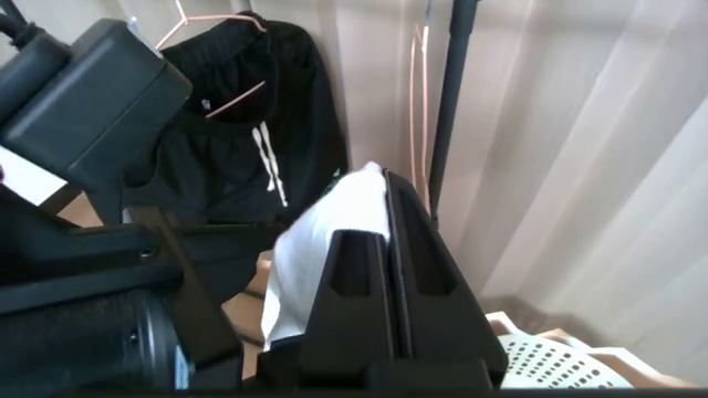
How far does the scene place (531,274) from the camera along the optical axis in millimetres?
1078

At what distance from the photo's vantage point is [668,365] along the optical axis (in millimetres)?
1119

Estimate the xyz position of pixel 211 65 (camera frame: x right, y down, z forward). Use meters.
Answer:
(-0.215, -0.205, 0.551)

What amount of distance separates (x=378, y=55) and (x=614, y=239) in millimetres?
679

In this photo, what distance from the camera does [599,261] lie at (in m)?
0.90

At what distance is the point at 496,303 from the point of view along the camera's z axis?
49.39 inches

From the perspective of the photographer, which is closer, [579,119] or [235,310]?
[579,119]

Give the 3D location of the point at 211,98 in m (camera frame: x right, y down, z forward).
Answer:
(-0.223, -0.159, 0.572)

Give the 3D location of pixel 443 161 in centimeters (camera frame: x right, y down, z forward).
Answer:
(12.2, -5.0, 48.7)

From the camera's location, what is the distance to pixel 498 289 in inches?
46.14

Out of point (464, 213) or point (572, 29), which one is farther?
point (464, 213)

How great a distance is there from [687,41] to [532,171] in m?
0.33

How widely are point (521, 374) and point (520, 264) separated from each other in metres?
0.36

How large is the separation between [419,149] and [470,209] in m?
0.26

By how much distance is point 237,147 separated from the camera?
57.4cm

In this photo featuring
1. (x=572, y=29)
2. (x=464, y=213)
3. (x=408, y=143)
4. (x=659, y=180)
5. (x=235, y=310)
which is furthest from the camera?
(x=235, y=310)

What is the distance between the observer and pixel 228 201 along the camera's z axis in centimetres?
64.0

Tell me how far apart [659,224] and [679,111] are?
285 millimetres

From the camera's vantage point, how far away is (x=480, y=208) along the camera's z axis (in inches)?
38.58

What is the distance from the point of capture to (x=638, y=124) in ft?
2.08

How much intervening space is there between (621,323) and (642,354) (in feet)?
0.62

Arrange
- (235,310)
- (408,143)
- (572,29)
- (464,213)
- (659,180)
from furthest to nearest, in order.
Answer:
(235,310) > (464,213) > (408,143) > (659,180) > (572,29)
